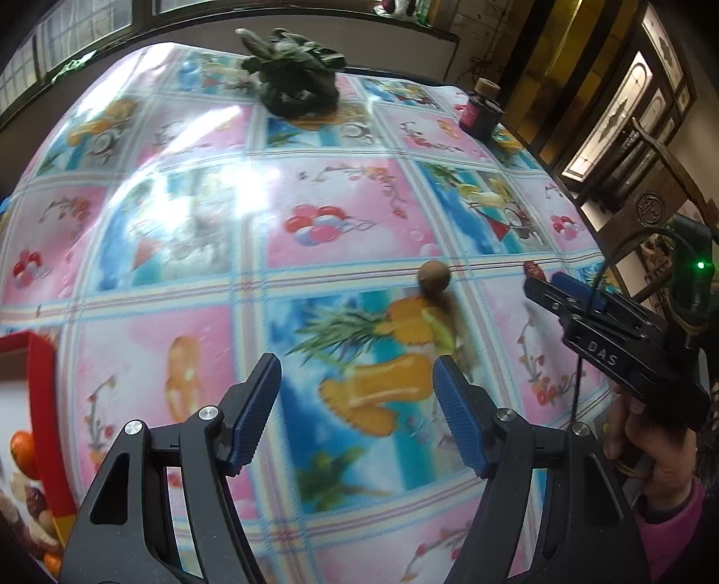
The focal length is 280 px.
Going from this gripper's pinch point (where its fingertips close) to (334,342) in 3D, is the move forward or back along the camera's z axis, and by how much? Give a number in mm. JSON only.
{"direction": "forward", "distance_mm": 27}

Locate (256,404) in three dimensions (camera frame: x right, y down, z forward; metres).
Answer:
(-0.034, 0.037, 0.084)

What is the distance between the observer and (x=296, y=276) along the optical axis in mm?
174

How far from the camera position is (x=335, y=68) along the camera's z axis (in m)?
0.29

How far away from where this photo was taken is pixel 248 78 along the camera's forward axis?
0.30 meters

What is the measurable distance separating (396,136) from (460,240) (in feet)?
0.54

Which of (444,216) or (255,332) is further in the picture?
(444,216)

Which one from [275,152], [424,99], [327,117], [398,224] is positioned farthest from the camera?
[424,99]

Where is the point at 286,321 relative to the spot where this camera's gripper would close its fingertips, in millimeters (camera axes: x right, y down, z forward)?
(-40, -18, 28)

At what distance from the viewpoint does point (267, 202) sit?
7.86 inches

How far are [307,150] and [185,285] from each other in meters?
0.17

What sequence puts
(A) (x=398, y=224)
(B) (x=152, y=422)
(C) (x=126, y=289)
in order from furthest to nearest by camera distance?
1. (A) (x=398, y=224)
2. (C) (x=126, y=289)
3. (B) (x=152, y=422)

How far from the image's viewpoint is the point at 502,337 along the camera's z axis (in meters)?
0.18

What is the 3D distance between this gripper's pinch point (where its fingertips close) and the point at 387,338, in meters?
0.04

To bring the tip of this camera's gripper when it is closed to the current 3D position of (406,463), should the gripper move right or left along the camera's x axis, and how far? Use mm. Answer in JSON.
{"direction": "right", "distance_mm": 28}

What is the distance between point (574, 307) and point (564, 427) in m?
0.10

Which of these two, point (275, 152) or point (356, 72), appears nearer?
point (275, 152)

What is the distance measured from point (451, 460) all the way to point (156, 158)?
366 mm

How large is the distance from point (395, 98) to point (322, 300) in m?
0.38

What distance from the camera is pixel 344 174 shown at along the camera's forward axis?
0.764 feet

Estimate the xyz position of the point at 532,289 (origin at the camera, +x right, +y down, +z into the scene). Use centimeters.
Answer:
(13.8, -0.3, 18.5)

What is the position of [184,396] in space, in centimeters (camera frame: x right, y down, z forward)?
(-9.6, 5.8, 12.5)

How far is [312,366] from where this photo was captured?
14.9 centimetres

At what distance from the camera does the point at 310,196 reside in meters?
0.21

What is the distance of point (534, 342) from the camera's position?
18.3 centimetres

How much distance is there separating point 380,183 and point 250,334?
169mm

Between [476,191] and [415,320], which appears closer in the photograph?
[415,320]
